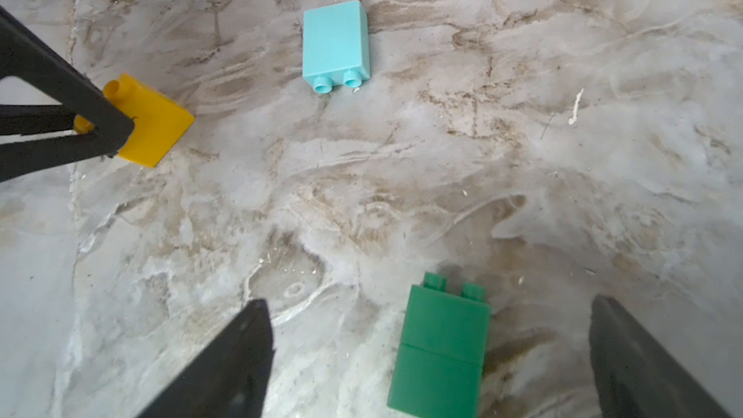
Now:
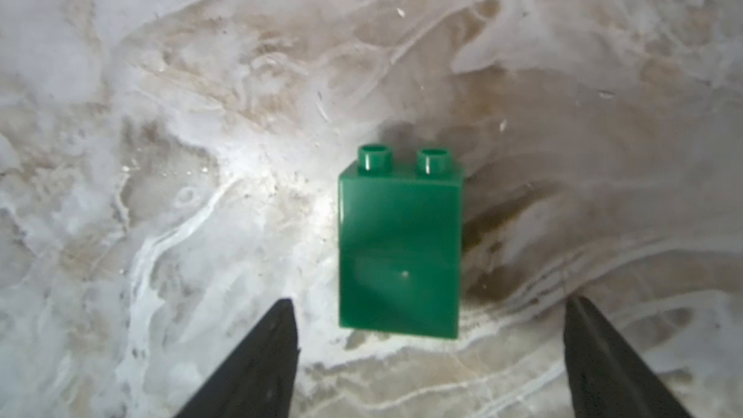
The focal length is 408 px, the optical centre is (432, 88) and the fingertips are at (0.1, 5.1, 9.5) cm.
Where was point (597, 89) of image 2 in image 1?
[584, 266]
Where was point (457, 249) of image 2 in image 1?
[480, 368]
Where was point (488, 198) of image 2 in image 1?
[505, 334]
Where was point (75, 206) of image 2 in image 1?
[215, 281]
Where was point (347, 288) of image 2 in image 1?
[397, 378]
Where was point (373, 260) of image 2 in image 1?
[421, 354]
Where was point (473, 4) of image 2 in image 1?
[509, 196]
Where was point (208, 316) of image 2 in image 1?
[277, 396]
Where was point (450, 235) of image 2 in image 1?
[478, 346]
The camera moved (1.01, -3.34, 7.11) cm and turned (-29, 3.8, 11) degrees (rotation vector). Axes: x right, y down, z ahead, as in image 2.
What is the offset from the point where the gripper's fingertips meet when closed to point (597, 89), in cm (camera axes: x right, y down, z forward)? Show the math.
Same point in image 1: (584, 266)
Lens distortion: small, but non-square pixels can throw off triangulation
Depth ≈ 10.8 cm
Right of the camera = (x - centre x) · depth / focal length = (597 - 432) · 10.8 / 408 = 4.4 cm
Down from the camera = (y - centre y) · depth / focal length = (89 - 88) · 10.8 / 408 = 0.0 cm
Offset = (right, down, depth) - fingertips = (4.4, 0.0, 10.8) - (0.1, 5.1, 9.5) = (4.3, -5.1, 1.3) cm
Between the fingers? no
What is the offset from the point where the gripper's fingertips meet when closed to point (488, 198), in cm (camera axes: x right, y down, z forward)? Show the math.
Same point in image 1: (505, 334)
Lens distortion: small, but non-square pixels can throw off triangulation
Depth ≈ 11.4 cm
Right of the camera ≈ 1.6 cm
Down from the camera ≈ 2.9 cm
Offset = (right, down, depth) - fingertips = (1.6, 2.9, 11.4) - (0.1, 5.1, 9.5) = (1.5, -2.2, 1.9) cm
Between the fingers? no
